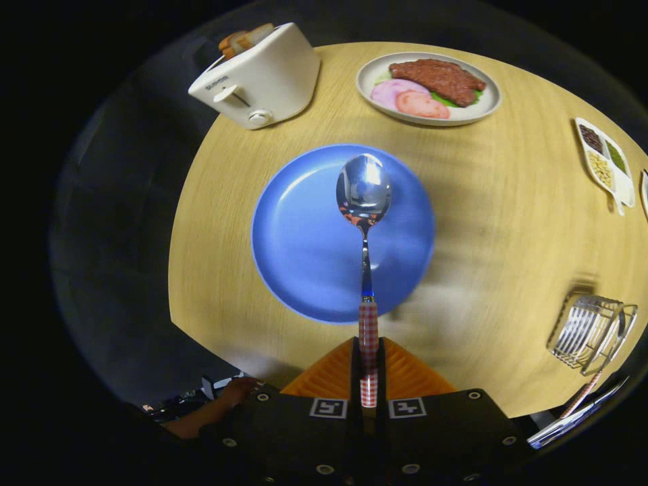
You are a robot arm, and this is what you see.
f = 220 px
- Euclidean distance the wooden table at pixel (505, 223) to the blue plate at pixel (296, 250): 242 millimetres
- farther one between the spot at (441, 310) and the blue plate at pixel (296, 250): the blue plate at pixel (296, 250)
- the wooden table at pixel (505, 223) depth estimate: 179 millimetres
- the spot at (474, 234) camera distance: 193 millimetres
- farther item, the spot at (304, 105) vs the spot at (514, 249): the spot at (304, 105)
- depth of the spot at (514, 127): 171 millimetres
